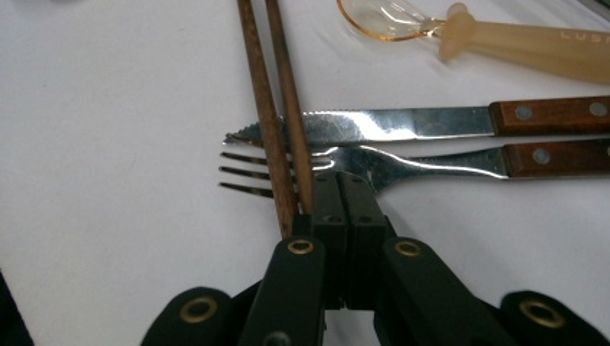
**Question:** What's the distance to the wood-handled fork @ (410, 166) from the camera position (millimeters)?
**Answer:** 118 millimeters.

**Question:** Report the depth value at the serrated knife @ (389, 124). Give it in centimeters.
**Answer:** 12.5 centimeters.

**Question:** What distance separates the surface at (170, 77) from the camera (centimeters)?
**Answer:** 13.9 centimeters.

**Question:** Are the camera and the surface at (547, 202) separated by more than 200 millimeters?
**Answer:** Nope.

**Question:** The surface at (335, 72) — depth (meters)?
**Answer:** 0.137 meters.

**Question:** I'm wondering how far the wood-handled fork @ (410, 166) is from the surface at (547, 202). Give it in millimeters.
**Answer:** 51 millimeters.

